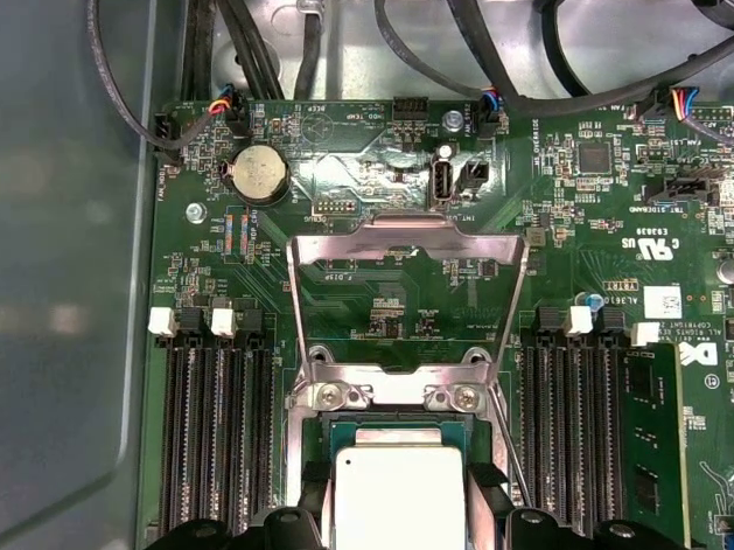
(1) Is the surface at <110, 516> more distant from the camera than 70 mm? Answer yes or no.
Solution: yes
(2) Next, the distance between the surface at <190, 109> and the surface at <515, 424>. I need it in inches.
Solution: Estimated: 6.5 in.
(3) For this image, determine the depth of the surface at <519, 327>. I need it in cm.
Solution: About 16.2 cm.
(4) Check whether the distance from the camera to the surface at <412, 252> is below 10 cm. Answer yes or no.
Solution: no
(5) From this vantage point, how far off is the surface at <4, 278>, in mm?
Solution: The surface at <4, 278> sits about 105 mm away.
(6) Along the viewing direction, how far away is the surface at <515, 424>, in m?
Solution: Its depth is about 0.158 m.
